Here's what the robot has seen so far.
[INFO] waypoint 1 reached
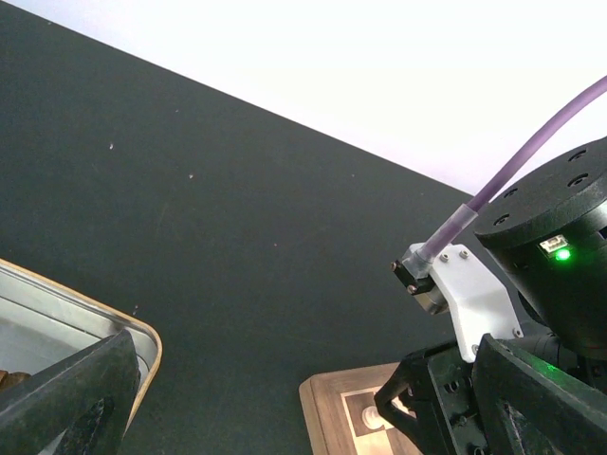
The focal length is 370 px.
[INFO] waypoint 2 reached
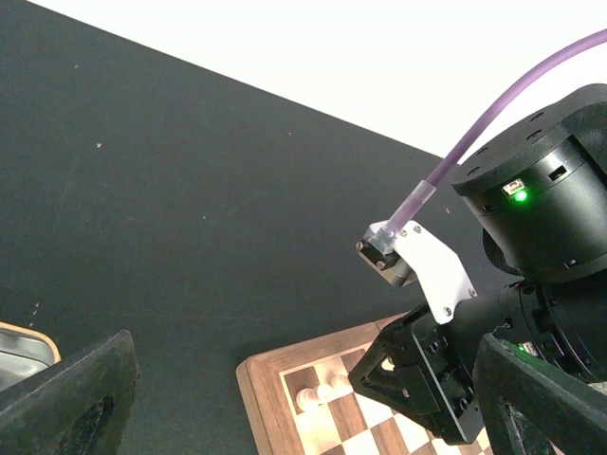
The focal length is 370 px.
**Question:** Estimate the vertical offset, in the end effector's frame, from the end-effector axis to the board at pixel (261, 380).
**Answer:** 15.4 cm down

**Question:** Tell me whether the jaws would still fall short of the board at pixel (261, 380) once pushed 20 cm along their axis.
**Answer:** no

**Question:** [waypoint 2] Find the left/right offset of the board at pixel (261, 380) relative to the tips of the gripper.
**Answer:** 3.6 cm to the left

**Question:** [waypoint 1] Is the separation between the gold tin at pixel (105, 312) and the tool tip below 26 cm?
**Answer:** yes

